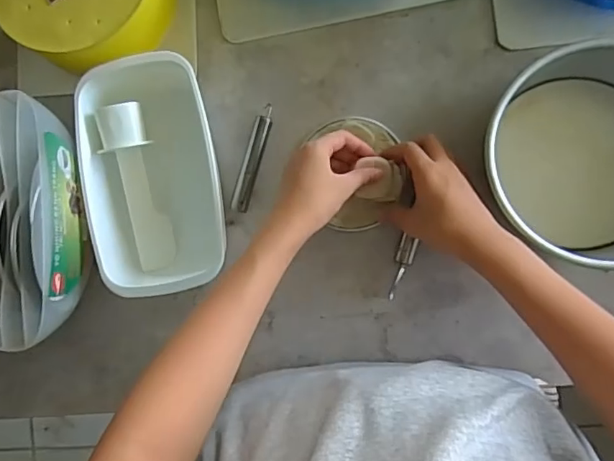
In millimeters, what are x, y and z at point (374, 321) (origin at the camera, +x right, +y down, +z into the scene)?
(65, 90, 543)

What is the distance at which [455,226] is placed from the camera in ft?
1.45

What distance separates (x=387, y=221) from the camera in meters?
0.53

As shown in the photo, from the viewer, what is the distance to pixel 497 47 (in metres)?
0.53

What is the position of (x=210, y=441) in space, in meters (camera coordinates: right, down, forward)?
(-0.071, 0.151, 0.387)

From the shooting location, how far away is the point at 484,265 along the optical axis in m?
0.43

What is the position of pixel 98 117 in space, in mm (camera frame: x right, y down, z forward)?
(-208, -113, 504)

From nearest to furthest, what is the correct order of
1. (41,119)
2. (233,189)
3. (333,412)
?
(333,412)
(41,119)
(233,189)

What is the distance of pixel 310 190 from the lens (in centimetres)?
44.9

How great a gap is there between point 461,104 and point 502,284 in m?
0.20

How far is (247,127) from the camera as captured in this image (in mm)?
550

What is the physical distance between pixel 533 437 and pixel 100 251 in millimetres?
389

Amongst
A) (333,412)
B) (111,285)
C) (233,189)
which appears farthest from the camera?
(233,189)

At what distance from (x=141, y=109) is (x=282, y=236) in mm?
215

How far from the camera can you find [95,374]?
587 mm

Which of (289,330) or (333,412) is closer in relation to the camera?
(333,412)

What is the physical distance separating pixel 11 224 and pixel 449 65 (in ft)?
1.46

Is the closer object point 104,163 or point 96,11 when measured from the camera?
point 96,11

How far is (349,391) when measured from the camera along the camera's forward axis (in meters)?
0.35

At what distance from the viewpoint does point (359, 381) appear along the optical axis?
0.36 metres

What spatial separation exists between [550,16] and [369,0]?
17.5 cm

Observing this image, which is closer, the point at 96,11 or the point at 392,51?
the point at 96,11

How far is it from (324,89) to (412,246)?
183 millimetres
